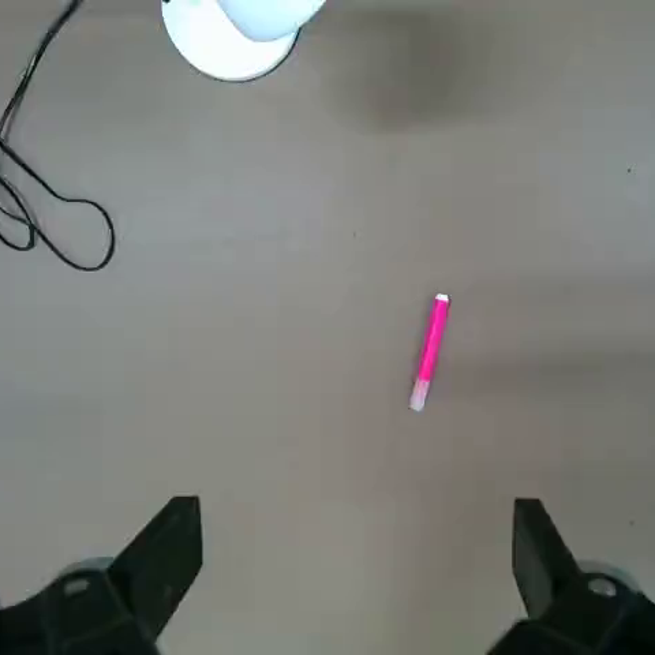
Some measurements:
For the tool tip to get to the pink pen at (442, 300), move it 5.9 cm right, 3.4 cm up and 42.5 cm forward.
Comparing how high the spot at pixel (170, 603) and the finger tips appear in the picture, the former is lower.
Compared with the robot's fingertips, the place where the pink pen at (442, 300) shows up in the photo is higher.
